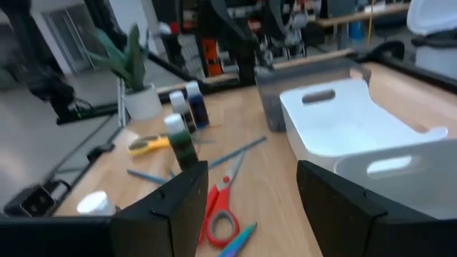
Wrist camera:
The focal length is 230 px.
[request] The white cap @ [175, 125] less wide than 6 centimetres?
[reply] yep
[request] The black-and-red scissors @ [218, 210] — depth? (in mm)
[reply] Approximately 291 millimetres.
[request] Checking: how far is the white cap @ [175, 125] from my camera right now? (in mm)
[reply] It's 345 millimetres away.
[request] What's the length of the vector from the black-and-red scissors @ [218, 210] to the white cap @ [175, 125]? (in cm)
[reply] It's about 14 centimetres.
